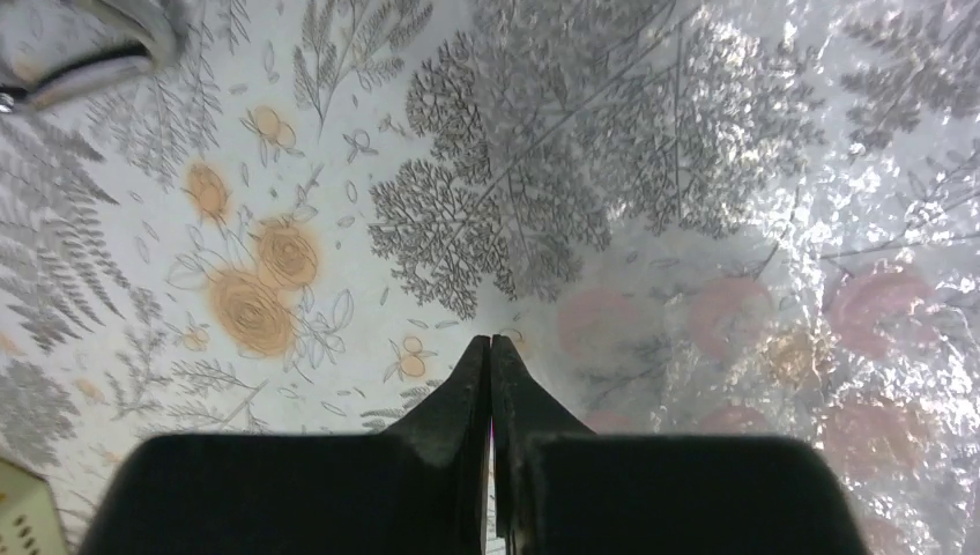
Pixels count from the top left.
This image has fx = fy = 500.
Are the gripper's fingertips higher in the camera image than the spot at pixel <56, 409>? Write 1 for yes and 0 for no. 1.
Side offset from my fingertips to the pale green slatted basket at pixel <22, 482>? About 13.3 in to the left.
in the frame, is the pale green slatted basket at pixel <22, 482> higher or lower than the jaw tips The pale green slatted basket at pixel <22, 482> is lower in the frame.
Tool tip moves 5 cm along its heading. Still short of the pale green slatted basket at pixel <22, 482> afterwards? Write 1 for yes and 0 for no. 0
